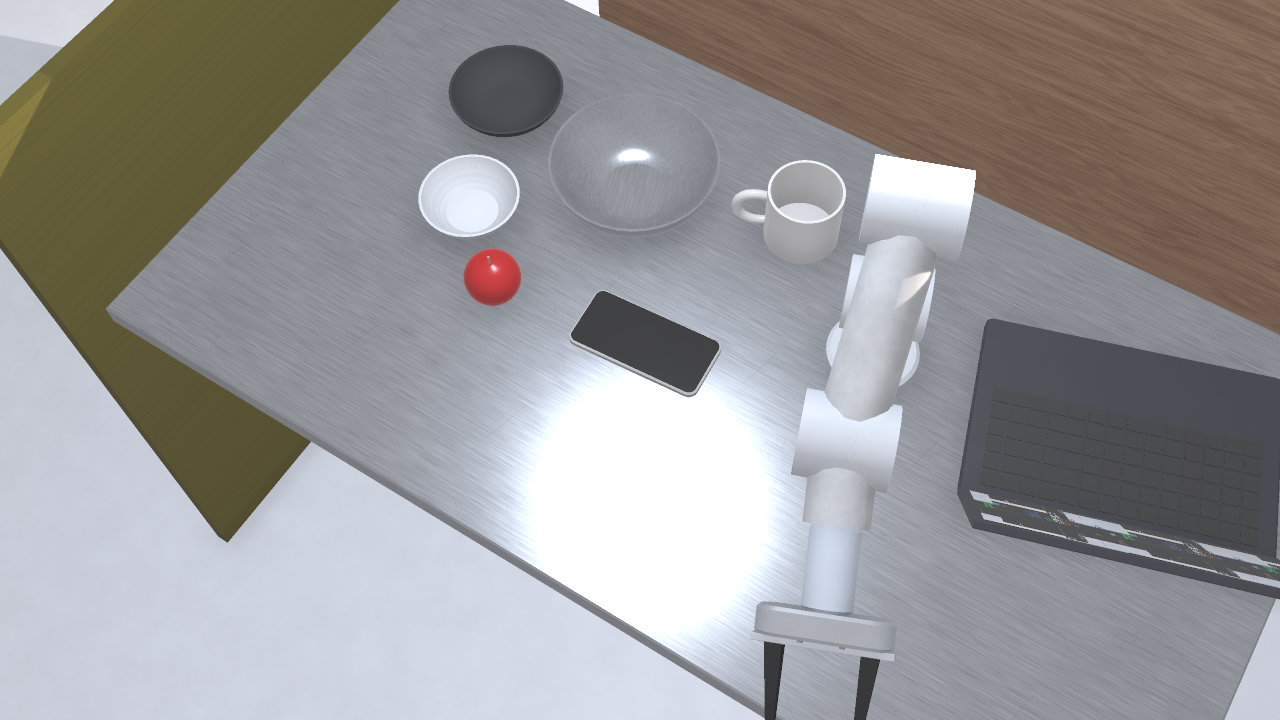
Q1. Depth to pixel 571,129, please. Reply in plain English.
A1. I'd estimate 5.0 ft.

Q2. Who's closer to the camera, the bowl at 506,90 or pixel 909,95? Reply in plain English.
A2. I'd say the bowl at 506,90.

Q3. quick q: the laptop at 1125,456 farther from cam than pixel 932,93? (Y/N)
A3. N

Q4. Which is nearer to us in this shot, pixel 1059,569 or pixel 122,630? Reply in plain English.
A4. Pixel 1059,569 is nearer the lens.

